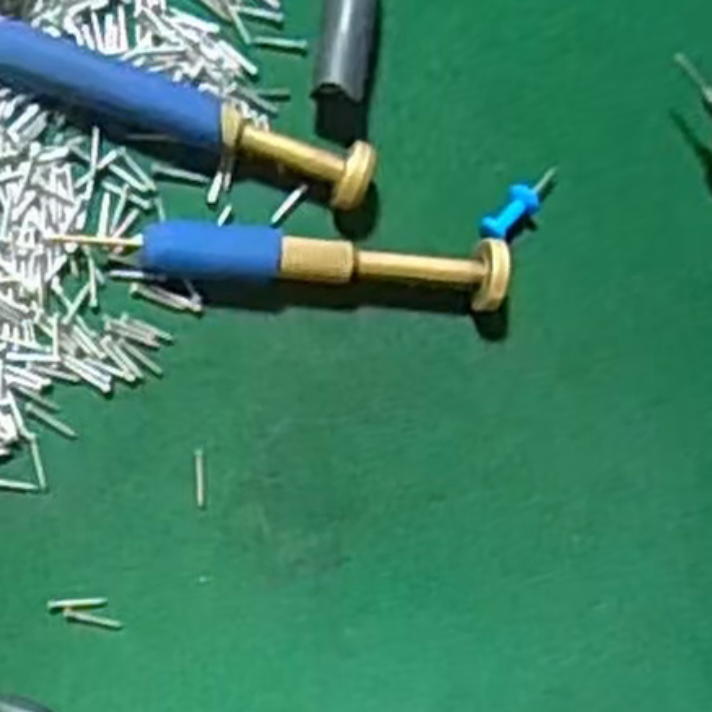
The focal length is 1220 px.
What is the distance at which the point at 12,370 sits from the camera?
25.4 cm

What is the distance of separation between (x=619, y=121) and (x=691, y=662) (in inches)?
5.00

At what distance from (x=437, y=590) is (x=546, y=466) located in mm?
39

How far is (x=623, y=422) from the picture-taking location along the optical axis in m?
0.288

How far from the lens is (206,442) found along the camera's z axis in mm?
262

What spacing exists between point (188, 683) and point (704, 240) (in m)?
0.159

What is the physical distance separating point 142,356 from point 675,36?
15.1 cm

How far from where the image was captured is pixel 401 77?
29.4cm

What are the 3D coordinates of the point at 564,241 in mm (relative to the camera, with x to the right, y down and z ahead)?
(47, -26, 294)

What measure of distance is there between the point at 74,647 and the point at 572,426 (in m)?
0.123

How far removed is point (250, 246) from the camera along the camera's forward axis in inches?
10.38

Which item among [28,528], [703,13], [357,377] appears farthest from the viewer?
[703,13]

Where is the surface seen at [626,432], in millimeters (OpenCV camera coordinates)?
(62, 18, 288)

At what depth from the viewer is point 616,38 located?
30.9 cm

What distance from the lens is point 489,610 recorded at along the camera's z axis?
10.62 inches

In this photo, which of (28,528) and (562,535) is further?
(562,535)

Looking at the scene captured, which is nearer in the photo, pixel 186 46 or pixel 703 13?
pixel 186 46

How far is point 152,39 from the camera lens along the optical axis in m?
0.277

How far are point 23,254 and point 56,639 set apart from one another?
0.271 ft

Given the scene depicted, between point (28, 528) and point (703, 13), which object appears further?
point (703, 13)

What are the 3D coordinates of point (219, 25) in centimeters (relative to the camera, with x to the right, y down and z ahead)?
(-3.1, -7.4, 28.3)

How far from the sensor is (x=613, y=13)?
1.017ft

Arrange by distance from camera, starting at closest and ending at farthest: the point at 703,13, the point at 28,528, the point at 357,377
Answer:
the point at 28,528 < the point at 357,377 < the point at 703,13
